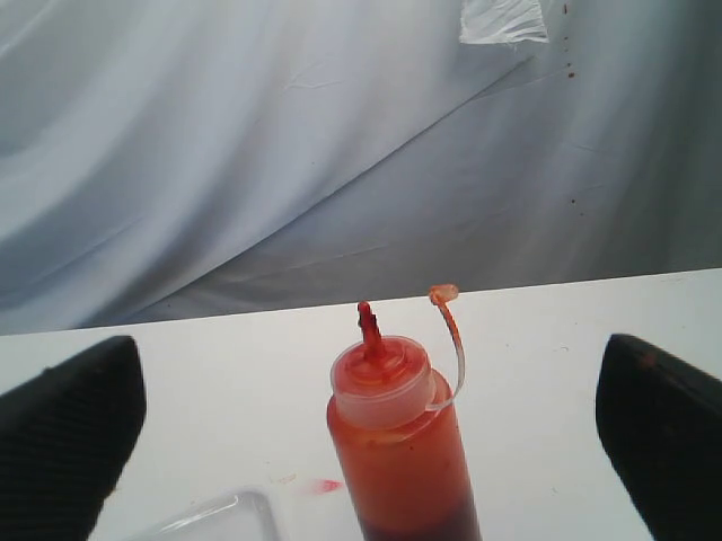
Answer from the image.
Tell me how far into the scene the spot at pixel [135, 387] sits, measured from the camera. Reply in plain English.
About 11.8 centimeters.
The spot at pixel [605, 25] is further than the spot at pixel [289, 473] by how much? Reply in plain English.
I'd say 51.9 centimeters.
please estimate depth for the spot at pixel [441, 180]
Reply in plain English.
It's roughly 114.7 centimeters from the lens.
I wonder if the spot at pixel [35, 396] is further away from the camera than the spot at pixel [300, 200].
nope
